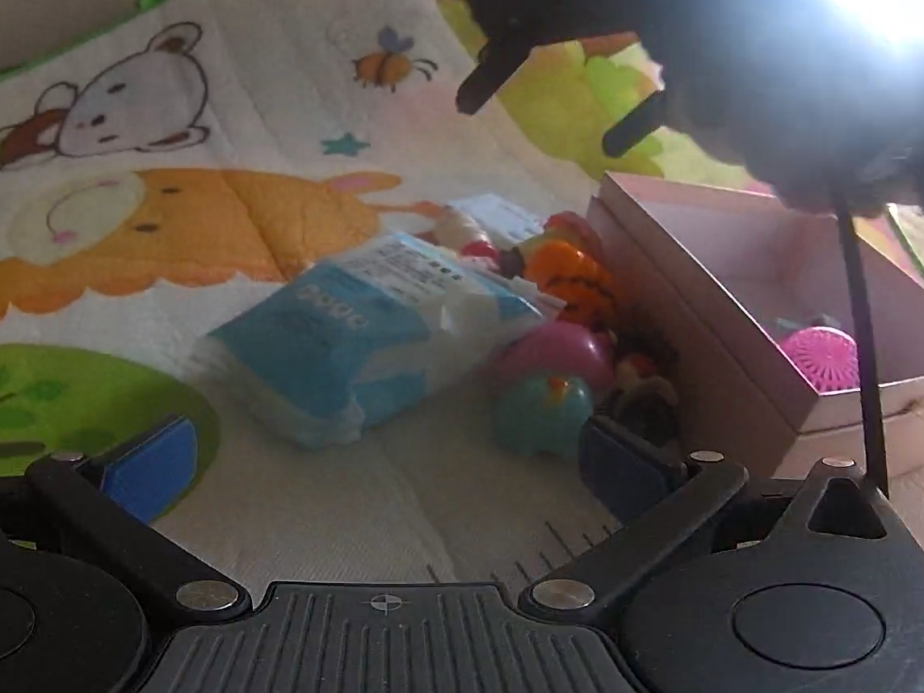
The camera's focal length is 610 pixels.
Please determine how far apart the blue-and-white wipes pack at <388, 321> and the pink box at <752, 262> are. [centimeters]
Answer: 30.1 cm
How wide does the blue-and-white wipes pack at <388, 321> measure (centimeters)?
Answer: 6.9 cm
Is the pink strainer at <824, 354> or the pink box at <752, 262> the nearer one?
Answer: The pink strainer
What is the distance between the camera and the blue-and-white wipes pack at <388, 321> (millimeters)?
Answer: 216 mm
